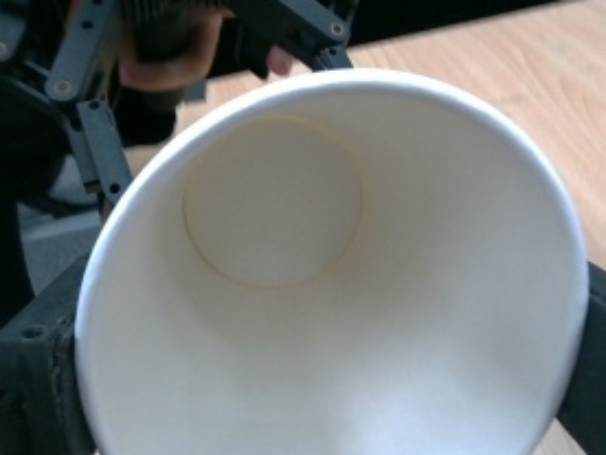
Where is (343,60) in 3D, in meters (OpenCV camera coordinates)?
(0.014, -0.057, 0.164)

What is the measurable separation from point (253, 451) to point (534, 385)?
0.159ft

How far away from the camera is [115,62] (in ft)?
0.53

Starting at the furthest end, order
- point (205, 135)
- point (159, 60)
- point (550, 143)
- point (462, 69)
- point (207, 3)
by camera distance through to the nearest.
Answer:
point (462, 69), point (550, 143), point (159, 60), point (207, 3), point (205, 135)

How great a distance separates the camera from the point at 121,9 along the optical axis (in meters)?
0.16

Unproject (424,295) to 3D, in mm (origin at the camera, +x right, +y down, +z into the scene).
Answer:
(23, 13, 93)

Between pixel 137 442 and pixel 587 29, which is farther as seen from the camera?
pixel 587 29

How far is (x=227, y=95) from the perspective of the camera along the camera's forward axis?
44.9 cm

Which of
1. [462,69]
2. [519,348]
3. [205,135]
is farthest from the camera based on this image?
[462,69]

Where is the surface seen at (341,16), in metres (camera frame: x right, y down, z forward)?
(0.014, -0.078, 0.179)

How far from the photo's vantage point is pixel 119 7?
155 millimetres

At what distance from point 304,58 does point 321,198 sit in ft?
0.26

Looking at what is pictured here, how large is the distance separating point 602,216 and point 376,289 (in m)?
0.23

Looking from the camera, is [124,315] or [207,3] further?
[207,3]

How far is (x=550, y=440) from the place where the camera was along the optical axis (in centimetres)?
18.7

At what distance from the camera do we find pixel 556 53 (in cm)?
41.5

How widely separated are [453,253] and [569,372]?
0.085 ft

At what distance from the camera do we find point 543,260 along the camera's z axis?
2.92 inches

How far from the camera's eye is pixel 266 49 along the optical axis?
0.18m

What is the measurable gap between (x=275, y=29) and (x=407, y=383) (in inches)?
5.03

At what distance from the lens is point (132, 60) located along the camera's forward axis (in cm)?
19.6

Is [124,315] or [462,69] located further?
[462,69]
